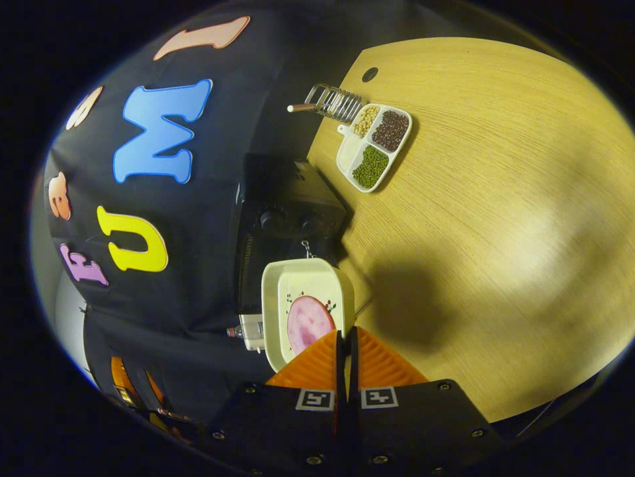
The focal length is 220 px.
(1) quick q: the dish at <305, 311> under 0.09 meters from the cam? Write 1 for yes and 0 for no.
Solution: 0
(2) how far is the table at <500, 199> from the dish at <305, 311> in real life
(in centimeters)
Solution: Roughly 22.5 centimeters in a straight line.
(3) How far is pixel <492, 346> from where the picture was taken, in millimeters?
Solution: Estimated at 129 millimeters.
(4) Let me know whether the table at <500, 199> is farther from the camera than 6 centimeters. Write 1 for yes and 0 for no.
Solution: 1
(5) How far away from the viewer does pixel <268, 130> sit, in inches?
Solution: Approximately 18.9 inches.
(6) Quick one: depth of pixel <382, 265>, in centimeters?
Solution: Roughly 29.5 centimeters.
